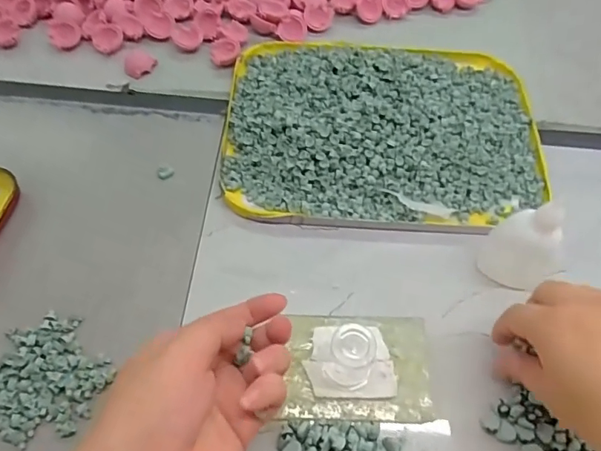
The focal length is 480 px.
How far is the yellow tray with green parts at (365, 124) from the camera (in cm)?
41.7
